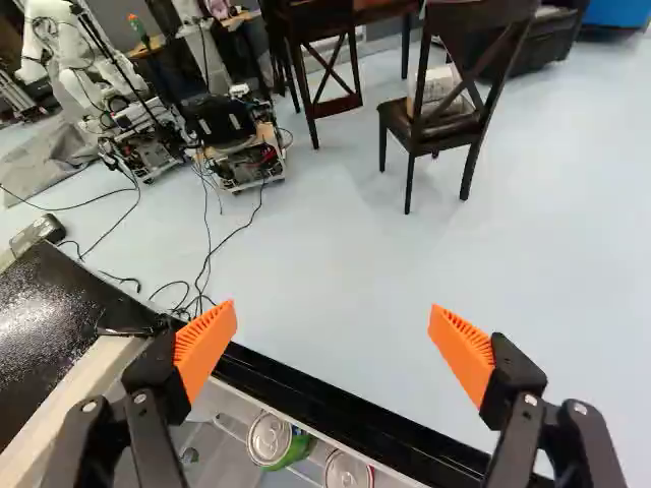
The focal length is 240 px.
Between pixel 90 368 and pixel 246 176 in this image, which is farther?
pixel 246 176

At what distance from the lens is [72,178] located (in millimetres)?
2248

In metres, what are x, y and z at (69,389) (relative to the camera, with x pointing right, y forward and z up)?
(-0.312, 0.275, -0.161)

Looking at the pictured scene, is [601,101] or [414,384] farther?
[601,101]

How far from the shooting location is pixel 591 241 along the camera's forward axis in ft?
3.770

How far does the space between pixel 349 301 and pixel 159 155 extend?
1.953m

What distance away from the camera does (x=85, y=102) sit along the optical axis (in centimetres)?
158.5

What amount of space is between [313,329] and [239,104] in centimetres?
120.1

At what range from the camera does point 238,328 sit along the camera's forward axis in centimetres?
115.2

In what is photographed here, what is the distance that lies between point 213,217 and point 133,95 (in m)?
1.109

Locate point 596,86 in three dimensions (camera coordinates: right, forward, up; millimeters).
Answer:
(2208, 1926, 1408)

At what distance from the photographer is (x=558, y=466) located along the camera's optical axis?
0.311ft

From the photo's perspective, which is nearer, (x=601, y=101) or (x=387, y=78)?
(x=601, y=101)

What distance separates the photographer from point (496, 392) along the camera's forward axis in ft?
0.360

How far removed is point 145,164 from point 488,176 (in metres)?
2.501

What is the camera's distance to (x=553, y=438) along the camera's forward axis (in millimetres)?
99

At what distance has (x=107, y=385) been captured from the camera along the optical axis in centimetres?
28.9

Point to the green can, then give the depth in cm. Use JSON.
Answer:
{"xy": [273, 442], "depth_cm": 27.1}
